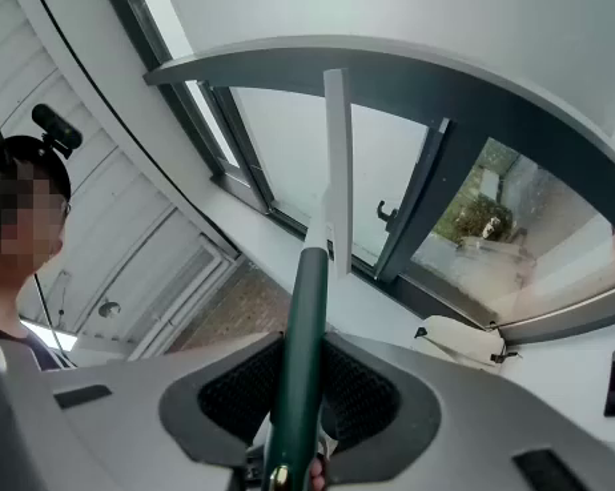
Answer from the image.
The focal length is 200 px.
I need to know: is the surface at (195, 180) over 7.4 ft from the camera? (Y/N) N
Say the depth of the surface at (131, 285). 5.5 ft
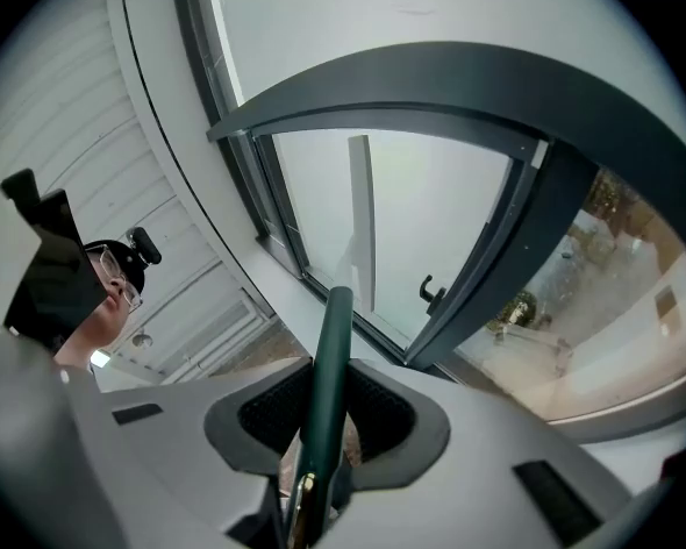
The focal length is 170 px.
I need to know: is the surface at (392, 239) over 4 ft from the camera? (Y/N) N
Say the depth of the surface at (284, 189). 2.4 ft
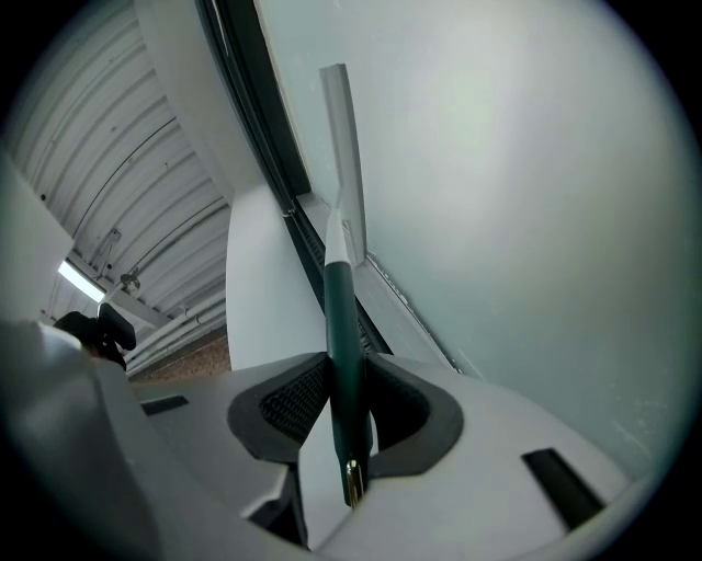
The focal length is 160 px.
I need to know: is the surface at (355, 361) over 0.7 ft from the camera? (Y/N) N
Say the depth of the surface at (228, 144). 2.3 ft
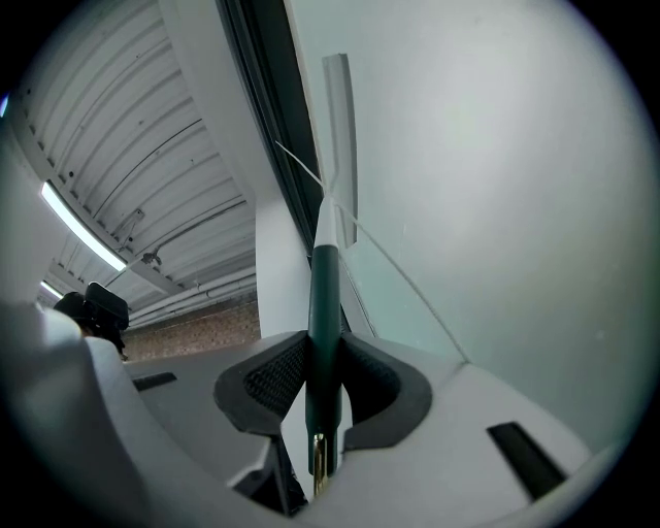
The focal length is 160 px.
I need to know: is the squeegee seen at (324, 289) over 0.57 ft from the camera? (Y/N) N
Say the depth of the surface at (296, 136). 0.8 ft
